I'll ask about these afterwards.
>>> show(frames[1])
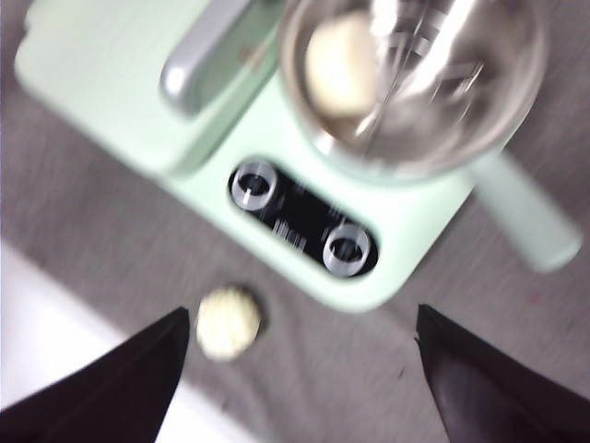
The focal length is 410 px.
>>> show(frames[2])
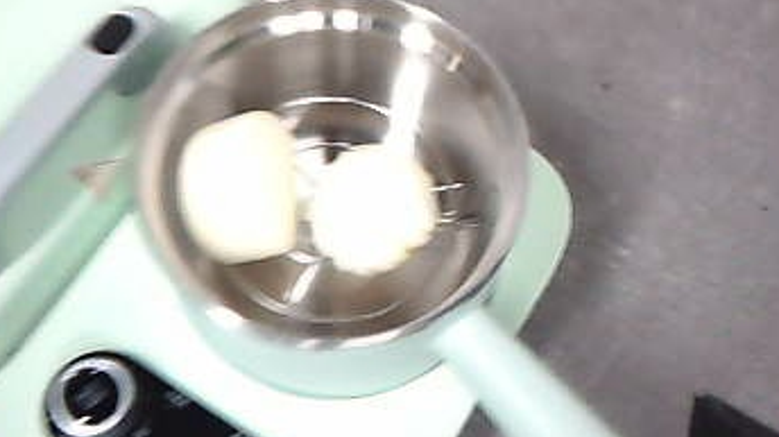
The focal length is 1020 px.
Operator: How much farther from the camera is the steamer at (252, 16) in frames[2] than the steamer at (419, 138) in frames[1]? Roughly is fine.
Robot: 13 cm
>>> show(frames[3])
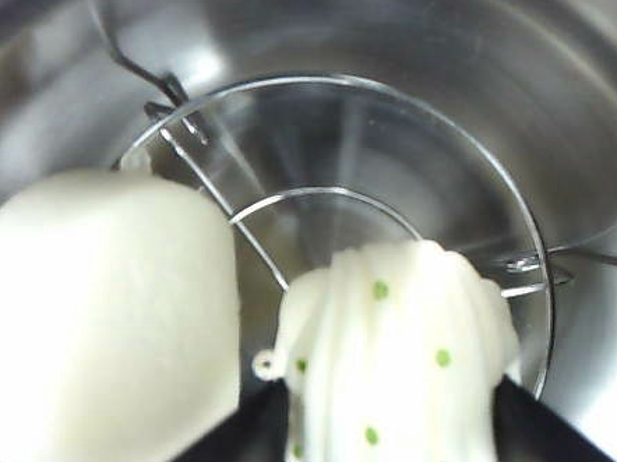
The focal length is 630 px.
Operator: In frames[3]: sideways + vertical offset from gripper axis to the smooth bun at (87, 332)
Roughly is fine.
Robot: Left: 5 cm; up: 2 cm
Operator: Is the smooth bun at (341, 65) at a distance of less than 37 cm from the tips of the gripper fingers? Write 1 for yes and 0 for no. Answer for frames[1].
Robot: 1
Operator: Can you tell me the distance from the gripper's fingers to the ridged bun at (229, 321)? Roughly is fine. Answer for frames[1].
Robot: 24 cm
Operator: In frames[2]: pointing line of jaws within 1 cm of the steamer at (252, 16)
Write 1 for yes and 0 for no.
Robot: 0
